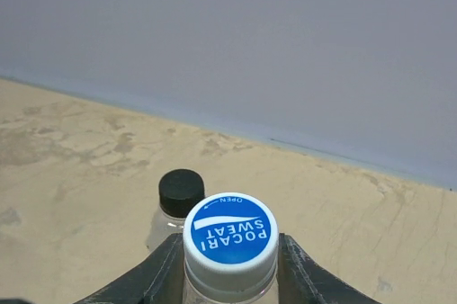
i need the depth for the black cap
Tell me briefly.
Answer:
Depth: 226 mm.
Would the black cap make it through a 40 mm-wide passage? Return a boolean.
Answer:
true
